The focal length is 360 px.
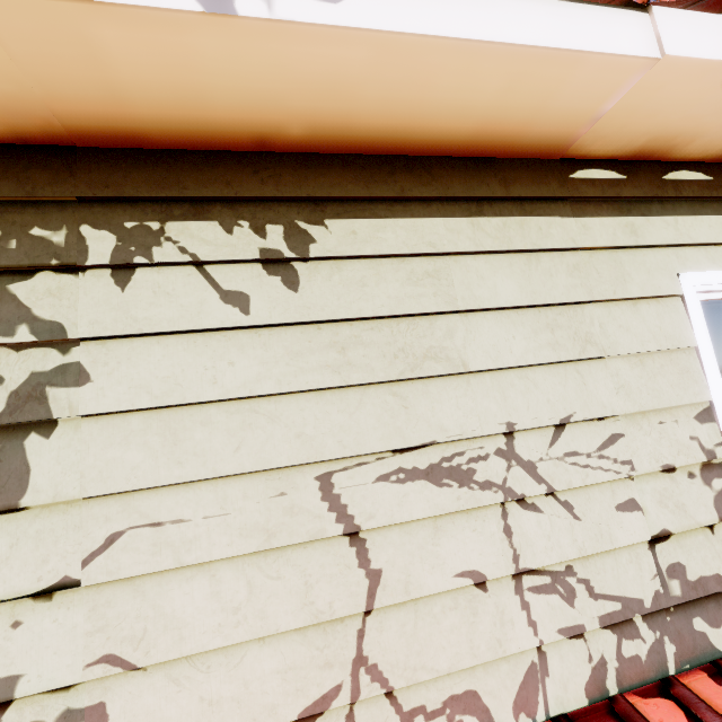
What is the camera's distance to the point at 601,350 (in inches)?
61.2

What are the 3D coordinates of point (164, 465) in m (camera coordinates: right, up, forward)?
(-0.63, -0.33, 1.16)

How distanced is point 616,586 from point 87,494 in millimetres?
1894

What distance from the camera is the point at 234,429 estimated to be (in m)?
1.22

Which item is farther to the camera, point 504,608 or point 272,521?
point 504,608

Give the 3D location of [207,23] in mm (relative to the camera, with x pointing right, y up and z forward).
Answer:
(-407, 892, 953)

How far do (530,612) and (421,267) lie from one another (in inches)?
53.0

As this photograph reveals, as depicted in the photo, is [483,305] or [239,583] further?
[483,305]

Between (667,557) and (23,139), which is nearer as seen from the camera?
(23,139)

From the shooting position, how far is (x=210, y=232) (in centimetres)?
132

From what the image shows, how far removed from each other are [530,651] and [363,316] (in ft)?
4.42

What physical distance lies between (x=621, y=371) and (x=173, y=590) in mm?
1885

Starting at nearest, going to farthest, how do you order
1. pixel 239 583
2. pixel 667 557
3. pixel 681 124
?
pixel 239 583
pixel 667 557
pixel 681 124

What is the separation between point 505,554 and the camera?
1321 millimetres

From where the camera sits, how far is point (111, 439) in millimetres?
1146

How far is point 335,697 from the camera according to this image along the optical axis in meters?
1.13

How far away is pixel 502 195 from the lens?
1.59 m

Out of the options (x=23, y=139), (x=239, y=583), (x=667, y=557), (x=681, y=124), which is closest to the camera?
(x=239, y=583)

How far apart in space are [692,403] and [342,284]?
164cm

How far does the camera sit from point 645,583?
141 centimetres

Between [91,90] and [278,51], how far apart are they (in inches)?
22.8

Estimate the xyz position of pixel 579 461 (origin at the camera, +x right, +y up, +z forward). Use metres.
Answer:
(0.87, -0.40, 1.45)

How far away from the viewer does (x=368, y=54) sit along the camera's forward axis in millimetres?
1093
